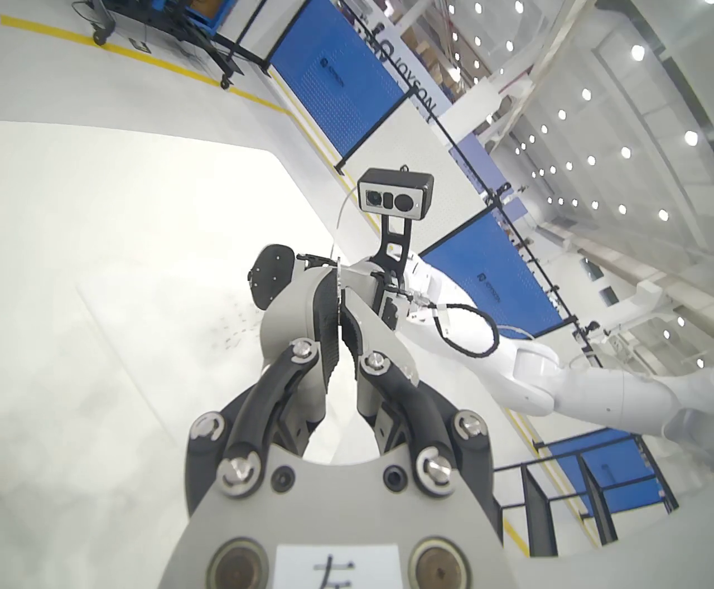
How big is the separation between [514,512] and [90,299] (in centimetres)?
346.7

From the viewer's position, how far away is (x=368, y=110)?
9.163 ft

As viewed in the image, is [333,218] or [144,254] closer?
[144,254]

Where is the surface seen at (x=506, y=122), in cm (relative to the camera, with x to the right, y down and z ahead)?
(332.8, -357.6, 531.5)

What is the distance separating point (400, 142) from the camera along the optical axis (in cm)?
280.8

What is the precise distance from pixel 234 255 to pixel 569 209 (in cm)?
760.9

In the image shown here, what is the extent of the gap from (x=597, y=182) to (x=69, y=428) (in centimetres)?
726.3

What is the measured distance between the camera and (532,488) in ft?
5.696

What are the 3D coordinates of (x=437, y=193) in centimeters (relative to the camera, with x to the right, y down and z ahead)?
(98.4, -110.2, 287.5)

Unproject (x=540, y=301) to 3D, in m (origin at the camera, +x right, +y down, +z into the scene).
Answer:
(2.127, 0.070, 2.859)

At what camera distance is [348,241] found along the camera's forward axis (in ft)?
8.492

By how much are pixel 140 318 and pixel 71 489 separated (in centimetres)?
16.6

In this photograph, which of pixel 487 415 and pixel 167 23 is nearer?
pixel 167 23

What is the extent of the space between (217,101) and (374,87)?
1.600 m

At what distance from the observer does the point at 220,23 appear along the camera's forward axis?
7.427ft

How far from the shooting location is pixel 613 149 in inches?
162.43

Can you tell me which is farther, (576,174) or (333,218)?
(576,174)

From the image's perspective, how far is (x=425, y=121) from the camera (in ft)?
8.575

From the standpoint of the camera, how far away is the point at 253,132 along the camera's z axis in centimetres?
215.8

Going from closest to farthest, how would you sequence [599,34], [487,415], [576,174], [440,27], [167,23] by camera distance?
[167,23] < [487,415] < [599,34] < [440,27] < [576,174]

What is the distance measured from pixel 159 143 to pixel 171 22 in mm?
2430

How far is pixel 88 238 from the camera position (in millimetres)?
283

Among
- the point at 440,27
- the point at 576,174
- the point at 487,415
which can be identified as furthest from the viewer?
the point at 576,174
